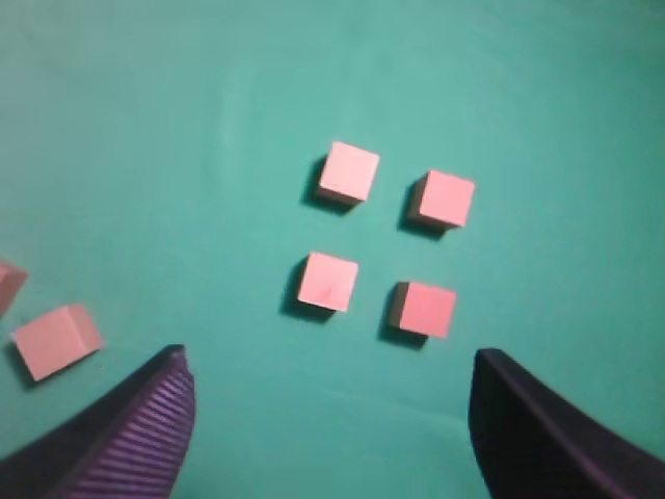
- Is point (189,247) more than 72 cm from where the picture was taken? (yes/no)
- No.
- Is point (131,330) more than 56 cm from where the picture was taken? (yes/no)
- No.
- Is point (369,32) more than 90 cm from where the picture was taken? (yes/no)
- No.
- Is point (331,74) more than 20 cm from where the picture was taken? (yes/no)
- Yes.
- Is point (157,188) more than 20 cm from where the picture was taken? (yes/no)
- Yes.
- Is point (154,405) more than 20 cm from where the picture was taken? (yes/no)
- No.
